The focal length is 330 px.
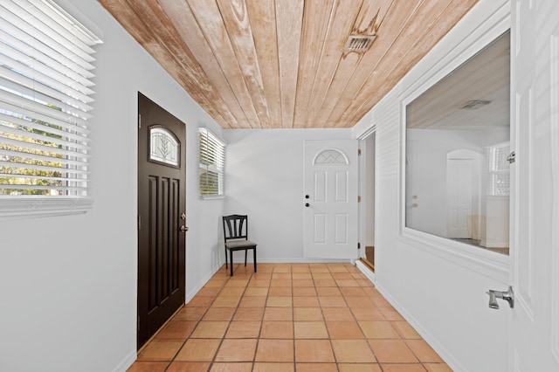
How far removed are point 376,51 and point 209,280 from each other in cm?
344

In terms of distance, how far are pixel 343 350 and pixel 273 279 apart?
2.13 m

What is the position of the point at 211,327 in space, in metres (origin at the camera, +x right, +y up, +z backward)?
(-0.61, -1.26, -2.99)

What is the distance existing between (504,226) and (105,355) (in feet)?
7.84

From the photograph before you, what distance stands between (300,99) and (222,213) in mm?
2468

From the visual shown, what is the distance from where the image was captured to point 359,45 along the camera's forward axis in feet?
8.07

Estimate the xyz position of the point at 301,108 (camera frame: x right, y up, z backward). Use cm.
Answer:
(29, 101, -436)

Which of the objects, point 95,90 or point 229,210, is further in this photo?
point 229,210

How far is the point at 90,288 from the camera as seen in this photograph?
73.4 inches

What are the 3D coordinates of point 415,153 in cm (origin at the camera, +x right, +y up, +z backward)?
(121, 29, -298)

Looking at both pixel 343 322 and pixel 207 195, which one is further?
pixel 207 195

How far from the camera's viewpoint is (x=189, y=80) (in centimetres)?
325

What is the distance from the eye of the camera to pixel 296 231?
18.7 ft

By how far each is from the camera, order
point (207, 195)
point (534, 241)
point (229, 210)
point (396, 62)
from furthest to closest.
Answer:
point (229, 210)
point (207, 195)
point (396, 62)
point (534, 241)

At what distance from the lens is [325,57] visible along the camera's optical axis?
268 cm

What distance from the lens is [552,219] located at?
647mm

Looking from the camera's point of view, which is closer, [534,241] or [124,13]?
[534,241]

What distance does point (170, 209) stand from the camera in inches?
123

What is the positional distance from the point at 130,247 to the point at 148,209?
0.41 metres

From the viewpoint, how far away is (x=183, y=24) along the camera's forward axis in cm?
214

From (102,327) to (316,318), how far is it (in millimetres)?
1921

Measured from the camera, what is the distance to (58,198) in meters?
1.57

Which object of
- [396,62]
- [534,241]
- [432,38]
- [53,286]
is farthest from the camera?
[396,62]
